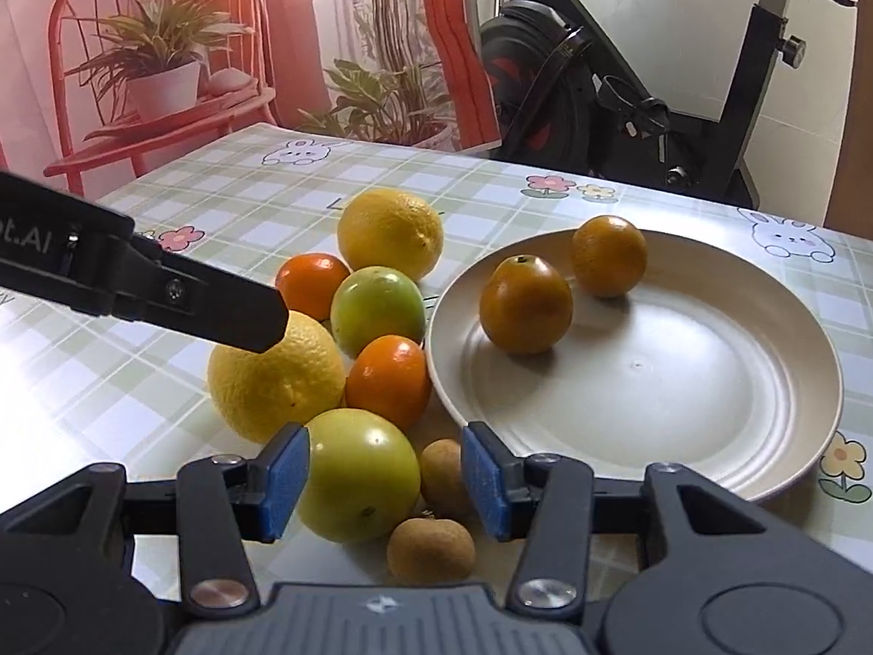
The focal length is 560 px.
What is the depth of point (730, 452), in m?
0.192
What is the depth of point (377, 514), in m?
0.167
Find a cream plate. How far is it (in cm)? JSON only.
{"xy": [713, 372], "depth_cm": 23.0}
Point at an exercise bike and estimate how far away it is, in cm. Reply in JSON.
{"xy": [572, 106], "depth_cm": 110.4}
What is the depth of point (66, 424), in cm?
25.1
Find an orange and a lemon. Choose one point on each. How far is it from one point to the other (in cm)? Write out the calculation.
Orange: at (386, 379), depth ~ 21.6 cm
Lemon: at (291, 383), depth ~ 19.8 cm
Difference across the image ~ 3.4 cm
Depth difference = 21.6 - 19.8 = 1.8 cm
Total distance = sqrt(difference across the image**2 + depth difference**2) = sqrt(3.4**2 + 1.8**2) = 3.8 cm
